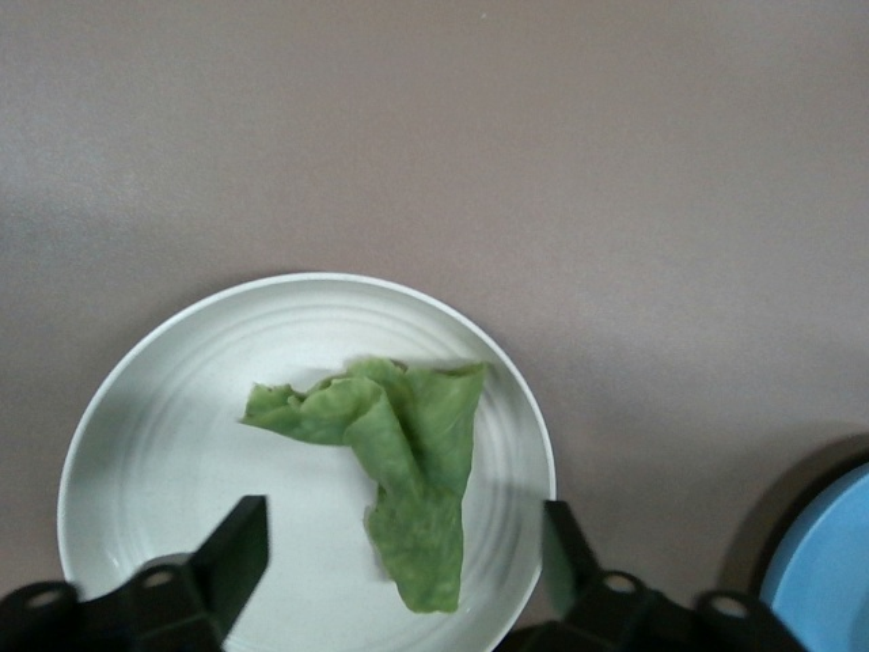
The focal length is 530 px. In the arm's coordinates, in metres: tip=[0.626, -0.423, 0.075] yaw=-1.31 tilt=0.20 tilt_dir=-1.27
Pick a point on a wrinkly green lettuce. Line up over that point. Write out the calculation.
Wrinkly green lettuce: pixel (405, 417)
Where the gripper would land: (389, 475)
Error right in the image ≈ 0.007 m
Error up in the image ≈ 0.023 m
Image right, in the arm's axes = (cos(yaw), sin(yaw)) = (cos(-1.31), sin(-1.31)) = (0.258, -0.966)
Image up, in the arm's axes = (-sin(yaw), cos(yaw)) = (0.966, 0.258)
Move = error right * image right + error up * image up = 0.007 * (0.258, -0.966) + 0.023 * (0.966, 0.258) = (0.024, -0.001) m
Target = tip + move = (0.626, -0.423) + (0.024, -0.001) = (0.650, -0.424) m
Distance to move = sqrt(0.024^2 + (-0.001)^2) = 0.024 m
Lined up before the move (within 0.02 m)? 0.024 >= 0.02, so no
